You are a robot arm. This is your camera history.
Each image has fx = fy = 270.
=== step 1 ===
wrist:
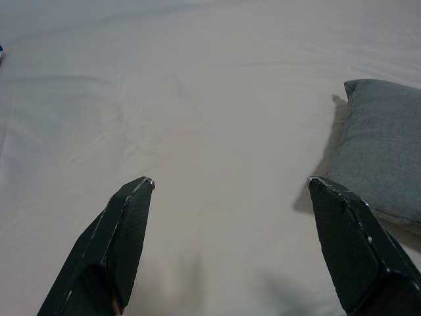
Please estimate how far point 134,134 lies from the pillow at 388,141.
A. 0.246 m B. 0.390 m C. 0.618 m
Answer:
B
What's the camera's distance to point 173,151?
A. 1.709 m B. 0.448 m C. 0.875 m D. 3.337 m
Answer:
B
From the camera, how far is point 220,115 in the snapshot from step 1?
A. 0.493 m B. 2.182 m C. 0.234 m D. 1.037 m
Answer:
A
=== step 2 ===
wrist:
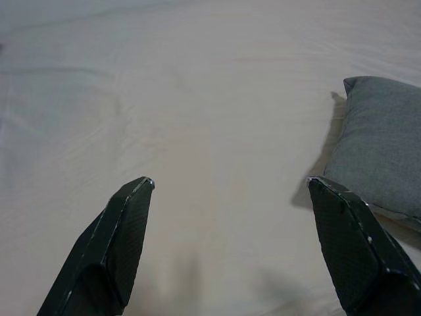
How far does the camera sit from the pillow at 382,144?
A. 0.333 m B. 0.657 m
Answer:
A
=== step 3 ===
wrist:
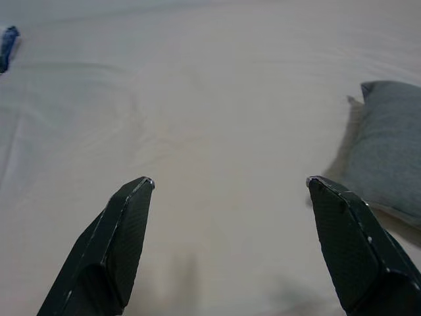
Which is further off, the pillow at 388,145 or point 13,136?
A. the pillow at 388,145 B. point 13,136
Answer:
B
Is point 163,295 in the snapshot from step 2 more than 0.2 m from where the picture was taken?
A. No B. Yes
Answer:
B
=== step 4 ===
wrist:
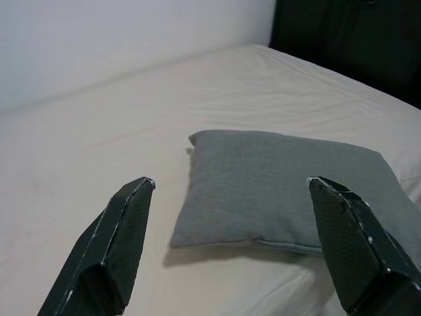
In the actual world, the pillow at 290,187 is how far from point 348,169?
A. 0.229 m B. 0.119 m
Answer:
B
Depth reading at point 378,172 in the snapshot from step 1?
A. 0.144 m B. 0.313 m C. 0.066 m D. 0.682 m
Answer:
B
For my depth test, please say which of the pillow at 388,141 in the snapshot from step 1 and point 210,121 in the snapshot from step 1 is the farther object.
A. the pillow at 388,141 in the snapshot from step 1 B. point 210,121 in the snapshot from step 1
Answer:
B
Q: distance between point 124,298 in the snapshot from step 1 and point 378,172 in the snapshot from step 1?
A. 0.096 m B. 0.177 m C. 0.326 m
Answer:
C
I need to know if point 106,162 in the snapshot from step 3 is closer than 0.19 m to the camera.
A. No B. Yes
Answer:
A
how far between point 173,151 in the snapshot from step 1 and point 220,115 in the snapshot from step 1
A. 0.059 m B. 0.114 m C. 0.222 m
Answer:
B
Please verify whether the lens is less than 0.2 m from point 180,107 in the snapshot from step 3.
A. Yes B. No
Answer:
B
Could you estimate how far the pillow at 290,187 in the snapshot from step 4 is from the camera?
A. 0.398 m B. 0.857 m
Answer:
A
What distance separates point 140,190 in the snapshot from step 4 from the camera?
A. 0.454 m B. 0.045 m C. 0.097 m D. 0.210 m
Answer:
C
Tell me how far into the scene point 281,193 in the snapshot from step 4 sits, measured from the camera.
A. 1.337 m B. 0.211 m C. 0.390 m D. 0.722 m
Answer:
C
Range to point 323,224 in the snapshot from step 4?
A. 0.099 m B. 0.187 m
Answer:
A
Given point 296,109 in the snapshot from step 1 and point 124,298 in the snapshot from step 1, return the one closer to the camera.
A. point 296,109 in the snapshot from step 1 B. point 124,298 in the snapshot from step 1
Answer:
B
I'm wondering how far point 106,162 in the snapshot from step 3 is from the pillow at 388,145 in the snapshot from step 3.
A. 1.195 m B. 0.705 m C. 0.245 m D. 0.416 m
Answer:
D
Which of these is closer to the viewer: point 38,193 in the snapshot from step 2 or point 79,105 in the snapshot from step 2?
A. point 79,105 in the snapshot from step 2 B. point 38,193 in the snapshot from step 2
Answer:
B
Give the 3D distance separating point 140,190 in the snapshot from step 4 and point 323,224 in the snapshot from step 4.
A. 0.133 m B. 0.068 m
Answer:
B
